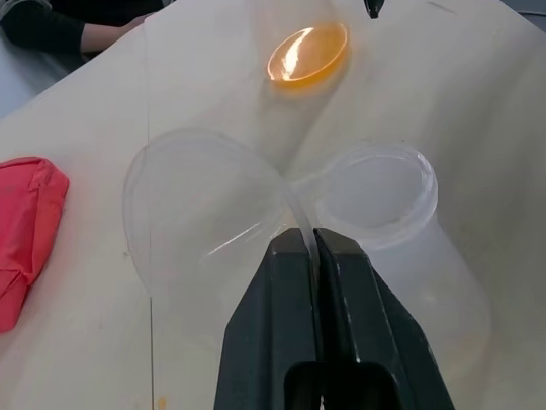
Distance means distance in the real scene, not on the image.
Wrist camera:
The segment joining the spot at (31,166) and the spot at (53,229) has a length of 9.2 cm.
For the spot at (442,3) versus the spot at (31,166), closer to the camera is the spot at (442,3).
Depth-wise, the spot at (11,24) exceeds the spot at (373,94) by 61.0 cm.
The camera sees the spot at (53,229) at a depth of 47.5 cm.
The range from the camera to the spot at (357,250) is 7.7 cm.
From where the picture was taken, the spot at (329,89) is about 42.0 cm away.
